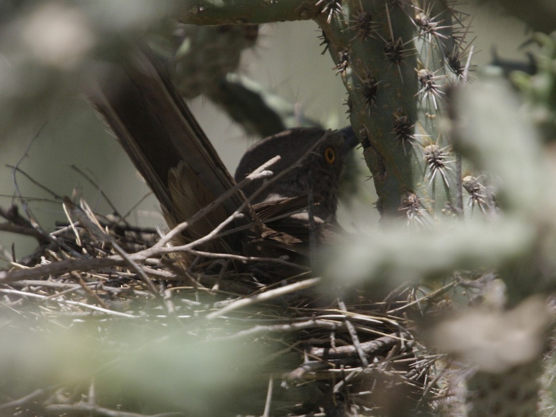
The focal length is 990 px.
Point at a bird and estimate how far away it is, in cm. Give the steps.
Pixel: (206, 175)
Opposite edges: (88, 91), (334, 223)
Span in the image = sqrt((334 - 88)^2 + (223 - 91)^2) = 279 px
Real span: about 12.5 cm
Depth = focal length * real span / span in the image = 990 * 12.5 / 279 = 44.4 cm
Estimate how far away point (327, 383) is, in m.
0.39
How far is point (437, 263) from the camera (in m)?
0.27
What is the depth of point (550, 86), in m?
0.29
